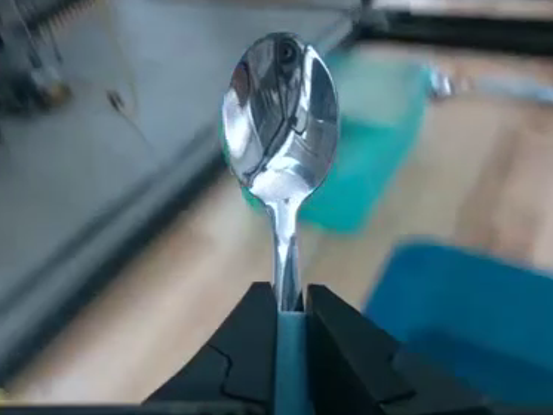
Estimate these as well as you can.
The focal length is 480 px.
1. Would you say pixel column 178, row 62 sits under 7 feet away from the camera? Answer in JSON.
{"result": false}
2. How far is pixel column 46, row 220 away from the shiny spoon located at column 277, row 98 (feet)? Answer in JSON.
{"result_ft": 6.4}
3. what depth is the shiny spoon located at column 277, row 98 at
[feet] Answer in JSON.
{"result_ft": 0.4}
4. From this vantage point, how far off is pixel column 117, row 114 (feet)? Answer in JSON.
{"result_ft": 8.0}
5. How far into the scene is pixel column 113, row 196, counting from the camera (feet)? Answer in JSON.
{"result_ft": 6.3}
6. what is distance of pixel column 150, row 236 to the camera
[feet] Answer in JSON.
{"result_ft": 1.3}
